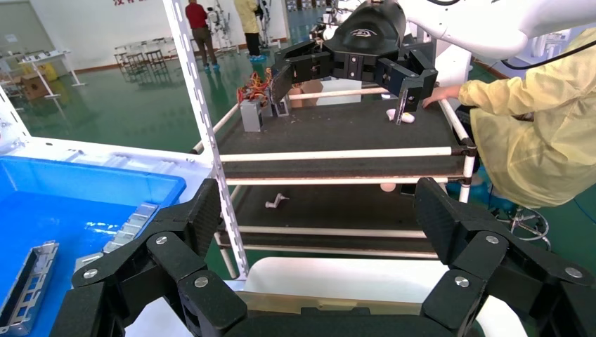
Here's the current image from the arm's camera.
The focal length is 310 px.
> Camera-to-pixel column 303, row 297 range?
Options: 276.8 centimetres | 135.8 centimetres | 66.6 centimetres | 564.5 centimetres
66.6 centimetres
> For this photo, is pixel column 392, row 154 or pixel column 116, row 322 closer to the camera?
Options: pixel column 392, row 154 | pixel column 116, row 322
pixel column 116, row 322
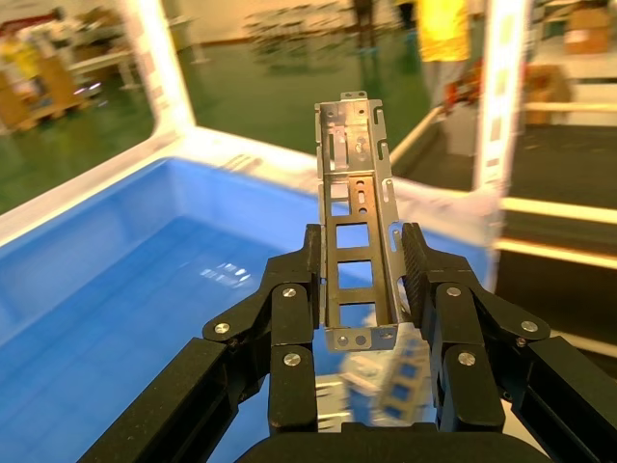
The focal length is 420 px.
> Camera-to-pixel column 7, row 396 range?
Options: 17.0 centimetres | 32.4 centimetres
32.4 centimetres
> For this photo, is pixel column 418, row 314 or pixel column 63, row 318 closer to the camera?
Options: pixel column 418, row 314 | pixel column 63, row 318
pixel column 418, row 314
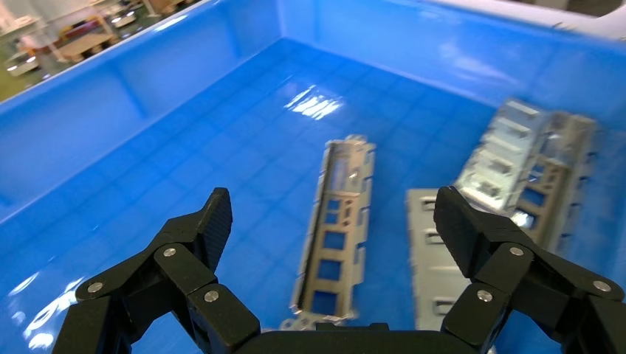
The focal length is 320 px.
> Camera-to-pixel column 32, row 60 range?
Options: 257.9 centimetres | 494.6 centimetres
257.9 centimetres
> For this photo, is pixel column 218, row 337 or pixel column 396, row 47 closer to the camera?
Options: pixel column 396, row 47 | pixel column 218, row 337
pixel column 218, row 337
